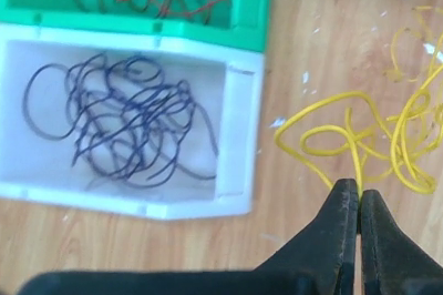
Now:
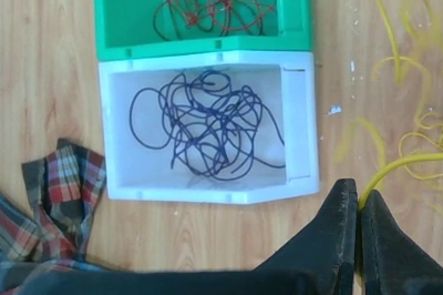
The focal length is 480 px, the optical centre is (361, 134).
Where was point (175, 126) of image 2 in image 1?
[82, 115]
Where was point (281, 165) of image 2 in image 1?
[209, 177]
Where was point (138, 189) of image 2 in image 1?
[23, 185]
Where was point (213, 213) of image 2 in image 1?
[113, 223]
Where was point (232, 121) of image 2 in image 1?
[157, 119]
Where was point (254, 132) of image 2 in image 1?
[182, 135]
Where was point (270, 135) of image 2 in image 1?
[201, 141]
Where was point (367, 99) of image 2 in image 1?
[317, 115]
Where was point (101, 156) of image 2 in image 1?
out of view
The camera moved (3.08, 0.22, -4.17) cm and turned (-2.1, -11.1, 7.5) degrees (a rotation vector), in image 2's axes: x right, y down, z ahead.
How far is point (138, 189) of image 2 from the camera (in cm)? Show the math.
Same point in image 1: (23, 185)
Lens distortion: too large to triangulate
Depth ≈ 40.9 cm
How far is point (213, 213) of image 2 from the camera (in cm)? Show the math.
Same point in image 1: (113, 223)
Lens distortion: small
Corrected for the turn = (113, 223) rotated by (2.1, 11.1, -7.5) degrees = (233, 222)
Shift in x = 233 − 213 = 20 px
Pixels from centre = 233 − 361 = -128 px
Depth = (focal length × move right − pixels from centre × move ahead) / shift = (480 × 3.08 − (-128) × (-4.17)) / 20 = (1478.4 − 533.76) / 20 = 944.64 / 20 = 47.2 cm
